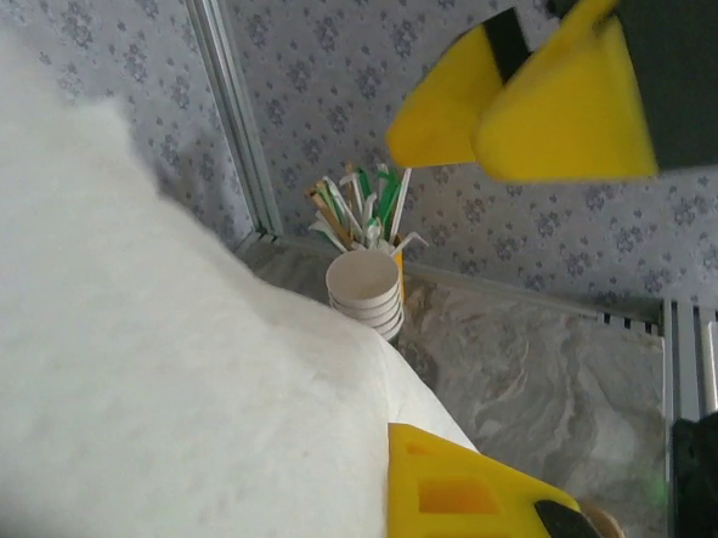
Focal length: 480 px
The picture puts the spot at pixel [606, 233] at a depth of six hundred ninety-nine millimetres.
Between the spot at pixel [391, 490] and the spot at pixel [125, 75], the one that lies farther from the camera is the spot at pixel [125, 75].
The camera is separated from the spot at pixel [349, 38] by six hundred seventy-one millimetres.
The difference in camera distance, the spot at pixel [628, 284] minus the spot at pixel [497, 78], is five hundred forty-five millimetres.
